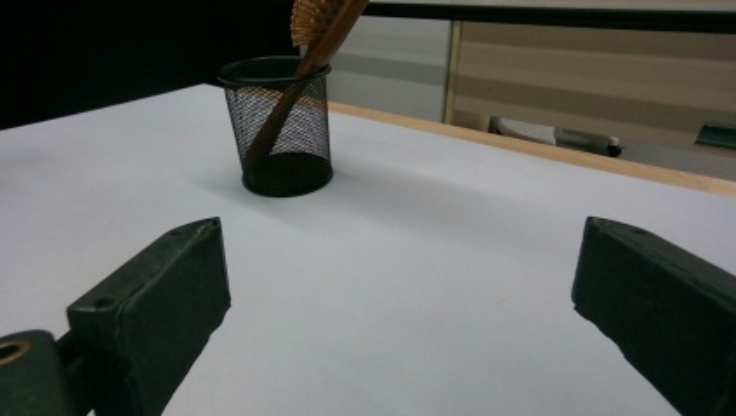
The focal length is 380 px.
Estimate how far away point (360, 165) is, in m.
0.373
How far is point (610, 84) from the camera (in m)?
1.195
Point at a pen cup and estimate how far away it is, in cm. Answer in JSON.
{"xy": [287, 167], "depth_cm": 30.6}
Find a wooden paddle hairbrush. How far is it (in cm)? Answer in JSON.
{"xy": [323, 18], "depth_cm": 26.5}
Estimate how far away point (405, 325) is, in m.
0.200
